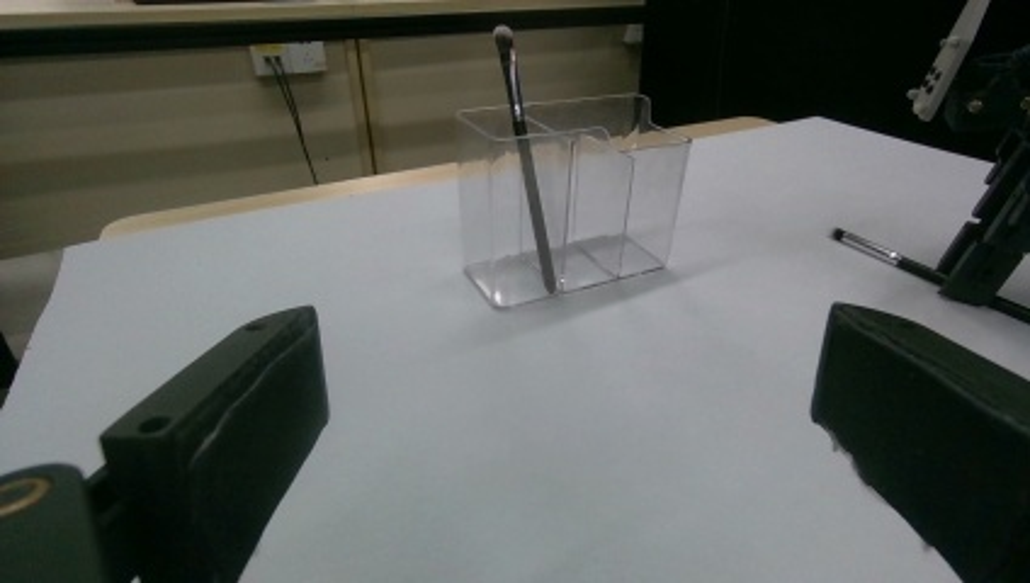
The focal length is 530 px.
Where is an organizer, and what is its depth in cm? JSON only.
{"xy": [610, 161], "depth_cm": 28.4}
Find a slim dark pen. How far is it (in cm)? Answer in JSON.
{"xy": [861, 244], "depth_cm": 38.1}
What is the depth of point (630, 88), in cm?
189.4
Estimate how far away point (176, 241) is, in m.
0.375
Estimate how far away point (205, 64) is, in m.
1.222
